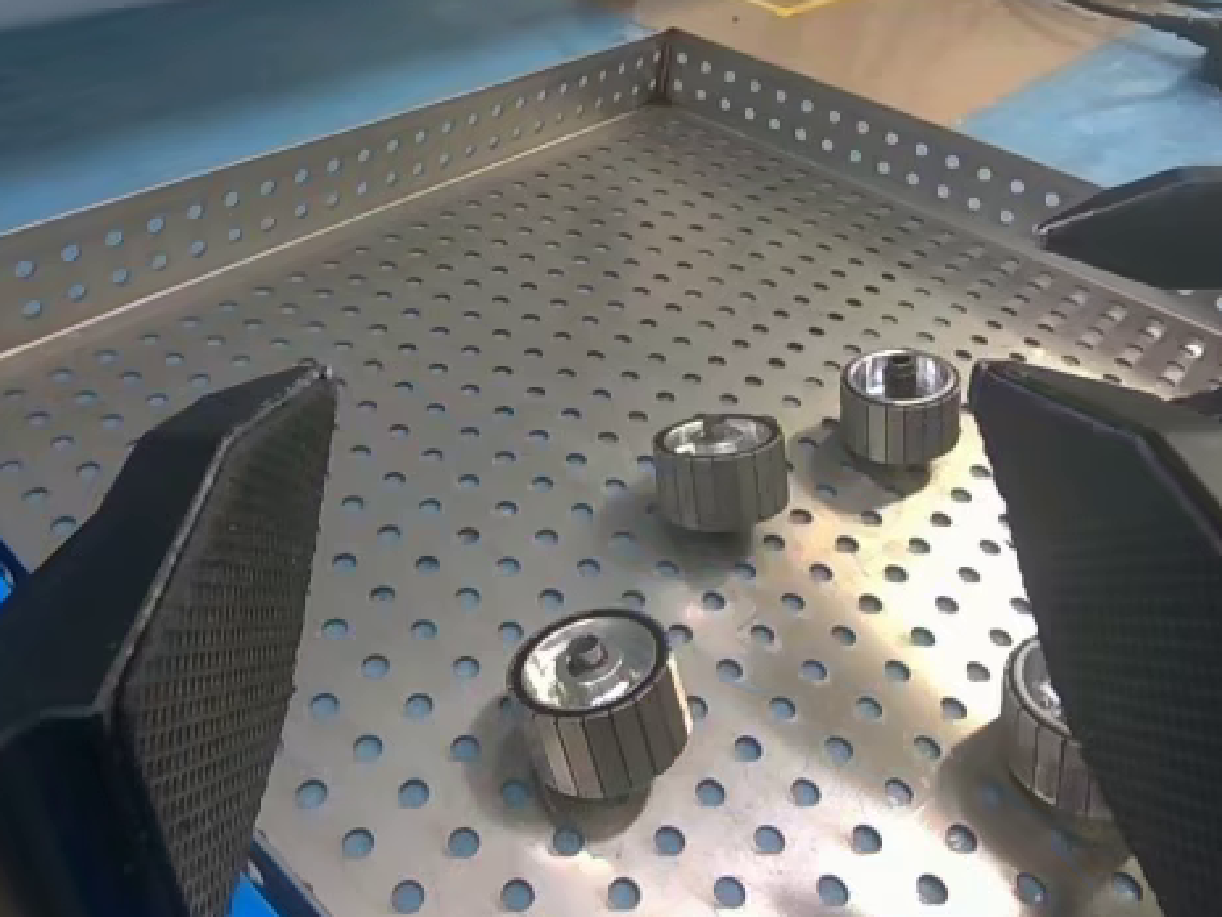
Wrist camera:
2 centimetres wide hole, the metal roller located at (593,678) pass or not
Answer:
nope
